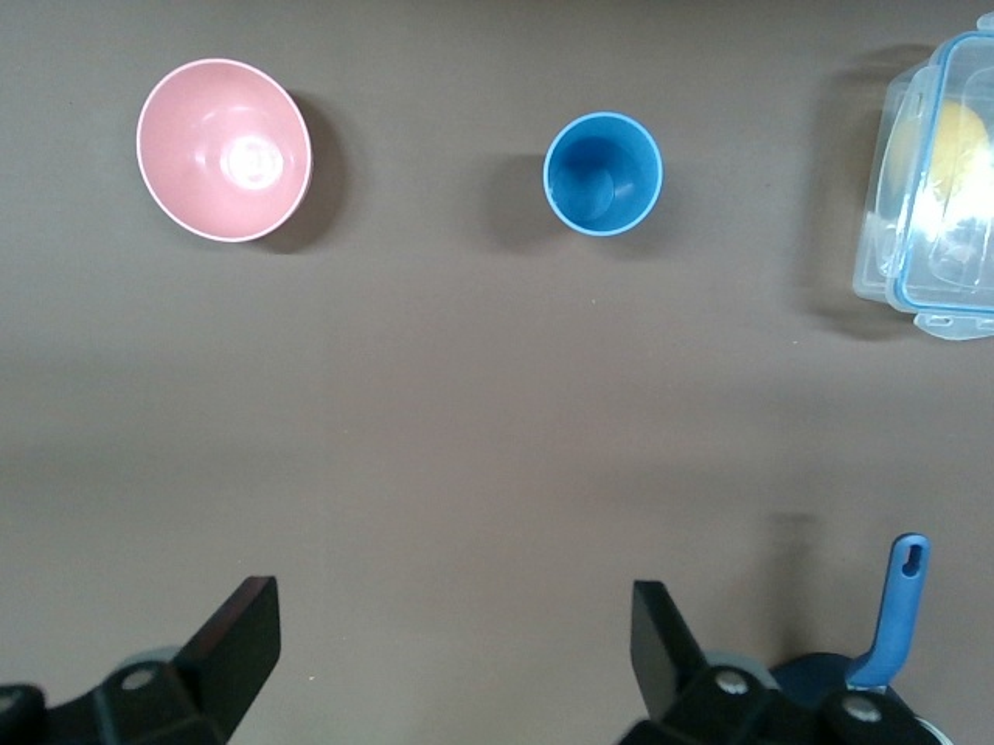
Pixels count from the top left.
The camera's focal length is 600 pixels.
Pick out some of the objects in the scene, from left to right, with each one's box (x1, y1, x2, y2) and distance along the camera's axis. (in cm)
- pink bowl: [137, 59, 312, 242]; 50.0 cm
- blue cup: [544, 112, 665, 236]; 50.9 cm
- clear plastic food container: [853, 14, 994, 340]; 46.2 cm
- yellow object: [885, 101, 991, 202]; 44.9 cm

